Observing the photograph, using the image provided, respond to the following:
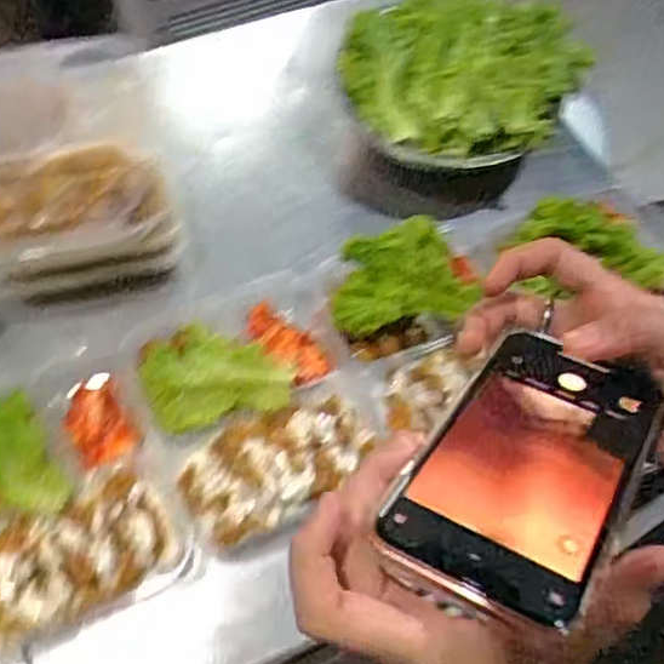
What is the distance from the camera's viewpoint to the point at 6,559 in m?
0.563

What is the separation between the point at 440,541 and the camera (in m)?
0.267

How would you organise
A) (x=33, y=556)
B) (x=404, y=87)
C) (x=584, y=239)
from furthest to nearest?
(x=404, y=87), (x=584, y=239), (x=33, y=556)

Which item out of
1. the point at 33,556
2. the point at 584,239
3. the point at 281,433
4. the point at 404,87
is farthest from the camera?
the point at 404,87

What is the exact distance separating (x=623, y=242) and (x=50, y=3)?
1049 millimetres

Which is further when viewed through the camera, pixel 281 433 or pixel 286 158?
pixel 286 158

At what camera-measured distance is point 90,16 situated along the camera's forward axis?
1.413m

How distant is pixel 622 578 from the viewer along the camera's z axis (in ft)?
0.810

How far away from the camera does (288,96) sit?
88.1 centimetres

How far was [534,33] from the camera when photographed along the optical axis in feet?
2.609

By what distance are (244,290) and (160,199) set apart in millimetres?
111

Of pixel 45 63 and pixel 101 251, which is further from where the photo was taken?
pixel 45 63

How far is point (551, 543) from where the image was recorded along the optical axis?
10.51 inches

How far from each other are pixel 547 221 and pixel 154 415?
15.78 inches

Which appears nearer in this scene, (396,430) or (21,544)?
(21,544)

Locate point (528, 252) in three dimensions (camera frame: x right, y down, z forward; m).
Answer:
(0.090, -0.036, 0.349)

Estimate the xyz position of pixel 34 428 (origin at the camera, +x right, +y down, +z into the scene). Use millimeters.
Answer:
(-246, 80, 631)

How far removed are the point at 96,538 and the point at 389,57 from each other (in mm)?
545

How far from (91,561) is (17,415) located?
144 millimetres

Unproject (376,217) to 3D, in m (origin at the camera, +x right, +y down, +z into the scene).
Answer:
(0.046, -0.119, 0.793)

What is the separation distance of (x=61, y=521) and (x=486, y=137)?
0.526 metres

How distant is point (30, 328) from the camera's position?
2.264 ft

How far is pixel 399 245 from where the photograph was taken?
2.293ft
